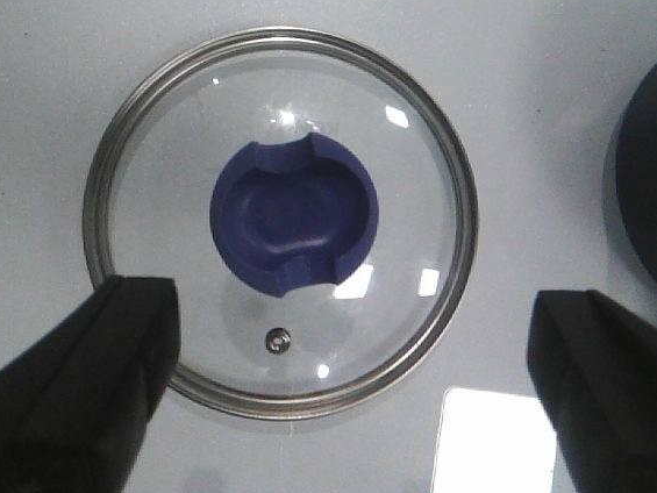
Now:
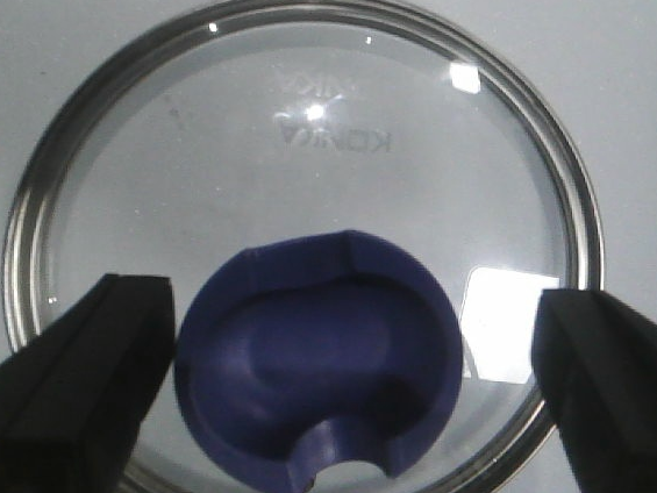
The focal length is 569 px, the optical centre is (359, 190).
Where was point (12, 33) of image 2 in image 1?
[95, 62]
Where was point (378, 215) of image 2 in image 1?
hidden
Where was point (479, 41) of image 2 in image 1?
[388, 65]
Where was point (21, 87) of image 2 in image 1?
[98, 94]
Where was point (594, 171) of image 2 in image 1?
[469, 147]
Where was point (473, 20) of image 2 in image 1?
[384, 55]
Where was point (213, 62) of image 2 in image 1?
[221, 79]
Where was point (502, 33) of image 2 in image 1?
[402, 62]
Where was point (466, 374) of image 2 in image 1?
[395, 288]
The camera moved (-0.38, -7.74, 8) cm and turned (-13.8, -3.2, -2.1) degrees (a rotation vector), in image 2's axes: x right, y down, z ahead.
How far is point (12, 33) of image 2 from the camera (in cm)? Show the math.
Match in image 1: (95, 62)
Lens distortion: small
With the camera's turn undone = (95, 62) rotated by (13.8, 3.2, 2.1) degrees = (119, -98)
Disparity in y = -98 − 33 = -131 px
Pixels from centre = -98 − 190 = -288 px
Depth = (focal length × move down − pixels from centre × move ahead) ÷ disparity = (569 × (-7.74) − (-288) × 8) ÷ (-131) = (-4404.06 − (-2304)) ÷ (-131) = -2100.06 ÷ (-131) = 16.0 cm
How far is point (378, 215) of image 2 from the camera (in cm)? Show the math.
Match in image 1: hidden, so can't triangulate
Depth by eye ≈ 17.5 cm
